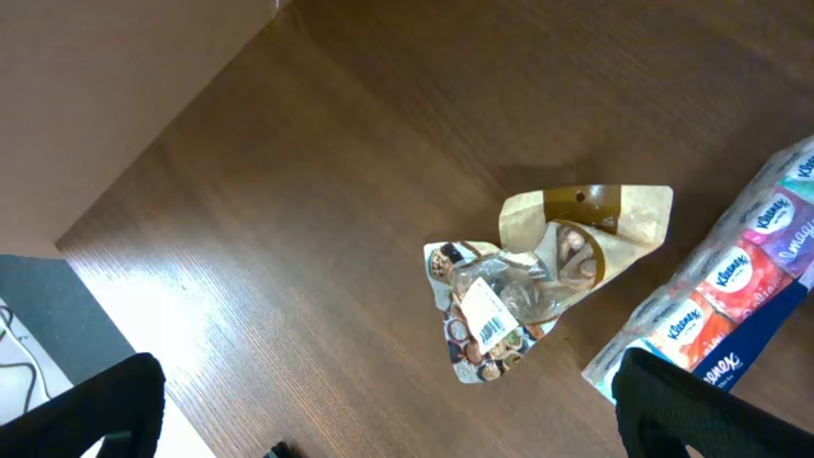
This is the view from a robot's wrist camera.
Is the red packet at 744,280 more than 9.7 centimeters wide, edge to edge? (yes/no)
Answer:
no
For the snack bag at 580,229, is its width over 20 centimeters? (yes/no)
Answer:
no
length the snack bag at 580,229 please
Answer:
20.5 centimeters
Tell me the distance from the viewpoint to the snack bag at 580,229.
Answer:
34.9 centimeters
